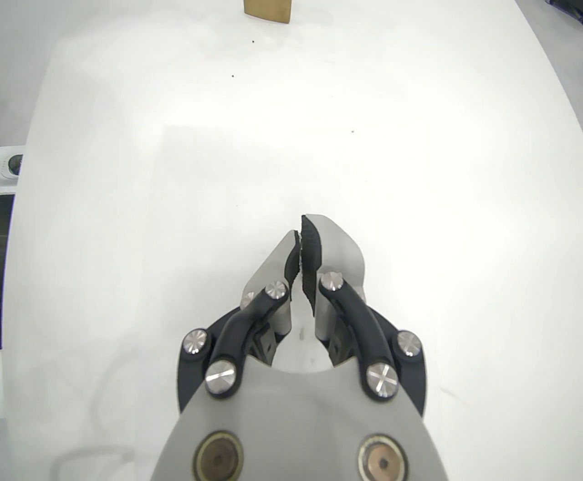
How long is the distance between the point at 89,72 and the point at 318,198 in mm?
225

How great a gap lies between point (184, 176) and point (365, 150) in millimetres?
144

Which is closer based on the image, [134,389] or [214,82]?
[134,389]

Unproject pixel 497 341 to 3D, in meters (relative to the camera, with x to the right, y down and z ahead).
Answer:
(0.153, 0.088, 0.157)

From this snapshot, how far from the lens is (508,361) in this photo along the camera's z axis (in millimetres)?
155

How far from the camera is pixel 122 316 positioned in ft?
0.419

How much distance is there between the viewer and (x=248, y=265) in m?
0.146

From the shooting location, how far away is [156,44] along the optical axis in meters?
0.181

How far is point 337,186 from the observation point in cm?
17.0

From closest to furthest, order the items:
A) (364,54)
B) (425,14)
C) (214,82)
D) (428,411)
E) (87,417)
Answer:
(87,417), (428,411), (214,82), (364,54), (425,14)

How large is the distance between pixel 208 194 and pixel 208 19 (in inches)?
7.20

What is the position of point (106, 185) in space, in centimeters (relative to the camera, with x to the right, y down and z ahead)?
(-13.6, -3.0, 14.6)

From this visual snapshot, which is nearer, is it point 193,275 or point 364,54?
point 193,275

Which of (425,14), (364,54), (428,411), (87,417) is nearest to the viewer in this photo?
(87,417)

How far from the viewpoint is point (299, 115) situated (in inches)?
7.15

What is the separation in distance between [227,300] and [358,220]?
108 mm

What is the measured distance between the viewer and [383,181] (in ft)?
0.580

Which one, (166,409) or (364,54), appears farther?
(364,54)

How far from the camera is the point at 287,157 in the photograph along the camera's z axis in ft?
0.558

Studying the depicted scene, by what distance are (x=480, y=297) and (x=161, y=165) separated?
0.857ft

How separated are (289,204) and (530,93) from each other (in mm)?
332

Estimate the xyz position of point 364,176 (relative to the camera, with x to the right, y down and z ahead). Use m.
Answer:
(0.055, -0.041, 0.175)

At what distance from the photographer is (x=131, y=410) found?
0.115 m
